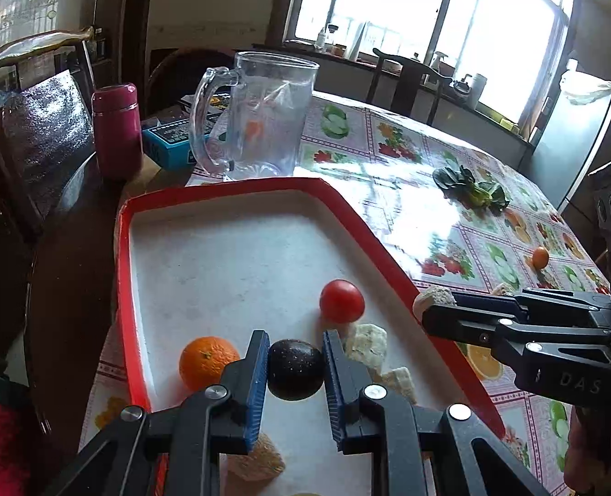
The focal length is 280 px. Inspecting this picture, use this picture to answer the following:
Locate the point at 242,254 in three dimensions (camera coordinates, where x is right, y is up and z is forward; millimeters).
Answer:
(-53, -5, 233)

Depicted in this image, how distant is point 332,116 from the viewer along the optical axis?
0.445 metres

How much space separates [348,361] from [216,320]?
0.387 feet

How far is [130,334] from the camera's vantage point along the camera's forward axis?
13.9 centimetres

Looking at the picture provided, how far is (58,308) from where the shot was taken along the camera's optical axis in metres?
0.179

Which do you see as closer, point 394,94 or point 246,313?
point 246,313

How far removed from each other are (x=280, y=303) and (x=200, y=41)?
1.740 metres

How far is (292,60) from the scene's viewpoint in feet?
0.758

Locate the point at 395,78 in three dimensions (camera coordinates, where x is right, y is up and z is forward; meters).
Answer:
(0.497, 0.938, 1.293)

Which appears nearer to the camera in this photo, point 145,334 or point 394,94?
point 145,334

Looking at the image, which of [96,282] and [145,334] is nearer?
[145,334]

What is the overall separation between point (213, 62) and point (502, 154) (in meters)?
1.913

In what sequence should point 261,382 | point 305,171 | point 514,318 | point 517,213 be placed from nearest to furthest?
point 261,382, point 514,318, point 305,171, point 517,213

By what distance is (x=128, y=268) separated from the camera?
0.580ft

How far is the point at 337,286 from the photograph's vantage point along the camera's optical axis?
197 millimetres

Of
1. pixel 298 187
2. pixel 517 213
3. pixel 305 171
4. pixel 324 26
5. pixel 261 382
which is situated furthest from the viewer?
pixel 324 26

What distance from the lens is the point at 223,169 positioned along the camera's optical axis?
0.264 m

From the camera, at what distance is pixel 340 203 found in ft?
0.918

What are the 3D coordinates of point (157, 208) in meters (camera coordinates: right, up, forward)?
(-0.134, 0.038, 0.230)

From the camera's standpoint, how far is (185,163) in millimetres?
312

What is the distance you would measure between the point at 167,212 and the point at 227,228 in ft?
0.194

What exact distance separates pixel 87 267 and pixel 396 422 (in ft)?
0.942

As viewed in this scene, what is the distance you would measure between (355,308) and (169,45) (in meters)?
1.864
